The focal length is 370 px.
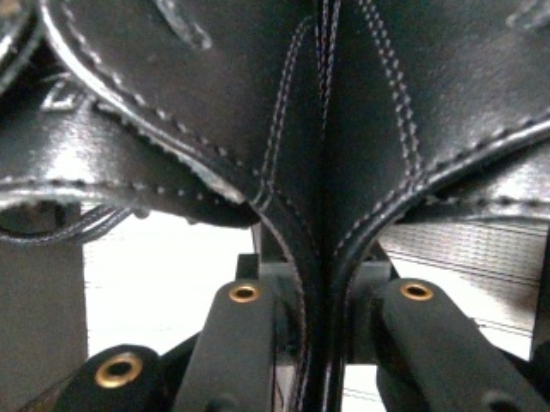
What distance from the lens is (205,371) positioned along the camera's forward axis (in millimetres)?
54

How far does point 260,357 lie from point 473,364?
3.1 centimetres

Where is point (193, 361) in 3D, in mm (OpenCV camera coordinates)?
(-12, 24, 56)

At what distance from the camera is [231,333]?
0.06 m

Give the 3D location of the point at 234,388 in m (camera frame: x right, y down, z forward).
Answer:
(-0.006, 0.025, 0.051)

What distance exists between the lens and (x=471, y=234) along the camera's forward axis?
0.643 ft

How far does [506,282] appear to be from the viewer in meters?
0.20

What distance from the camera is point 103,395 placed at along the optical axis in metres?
0.05

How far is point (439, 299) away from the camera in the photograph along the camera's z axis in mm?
71

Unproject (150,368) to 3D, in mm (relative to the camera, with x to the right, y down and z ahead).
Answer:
(-19, 25, 57)

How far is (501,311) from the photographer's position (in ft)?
0.65

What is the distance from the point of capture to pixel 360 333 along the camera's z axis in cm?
8.0

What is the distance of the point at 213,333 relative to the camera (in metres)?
0.06
